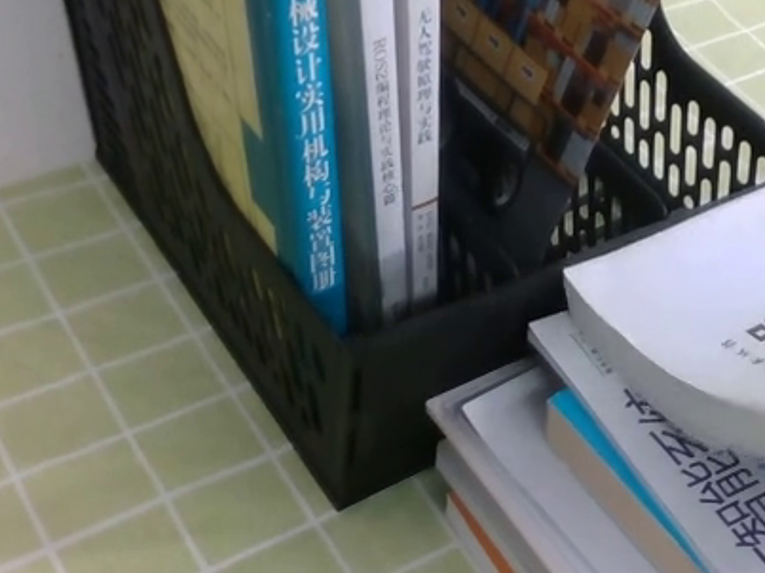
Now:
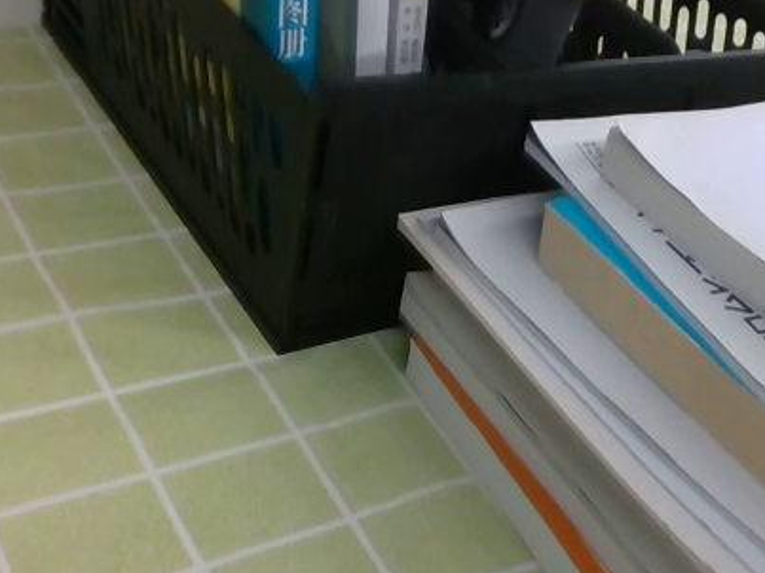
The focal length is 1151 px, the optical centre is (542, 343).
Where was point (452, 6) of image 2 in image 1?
[459, 177]
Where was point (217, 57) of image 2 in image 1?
[262, 276]
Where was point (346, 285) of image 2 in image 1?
[389, 454]
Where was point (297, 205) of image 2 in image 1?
[342, 417]
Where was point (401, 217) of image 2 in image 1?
[428, 403]
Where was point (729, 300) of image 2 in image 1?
[705, 495]
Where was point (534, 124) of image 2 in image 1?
[532, 324]
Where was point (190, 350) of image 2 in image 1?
[266, 516]
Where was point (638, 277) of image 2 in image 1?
[629, 476]
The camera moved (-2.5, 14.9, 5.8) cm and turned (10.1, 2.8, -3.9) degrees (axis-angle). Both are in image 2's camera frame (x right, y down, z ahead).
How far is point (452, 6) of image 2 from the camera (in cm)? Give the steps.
Match in image 1: (459, 177)
Lens distortion: small
Corrected for the turn = (459, 177) rotated by (-10.1, -2.8, 3.9) degrees = (408, 374)
Parallax in y = 374 - 6 = 368 px
Pixels from centre = 374 - 343 = 31 px
Depth = (focal length * move down - pixels from centre * move ahead) / parallax = (1151 * 14.9 - 31 * 5.8) / 368 = (17149.9 - 179.8) / 368 = 16970.1 / 368 = 46.1 cm
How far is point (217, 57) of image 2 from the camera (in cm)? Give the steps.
Match in image 1: (262, 276)
Lens distortion: small
Corrected for the turn = (262, 276) rotated by (-10.1, -2.8, 3.9) degrees = (199, 459)
Parallax in y = 459 - 57 = 402 px
Pixels from centre = 459 - 343 = 116 px
Depth = (focal length * move down - pixels from centre * move ahead) / parallax = (1151 * 14.9 - 116 * 5.8) / 402 = (17149.9 - 672.8) / 402 = 16477.1 / 402 = 41.0 cm
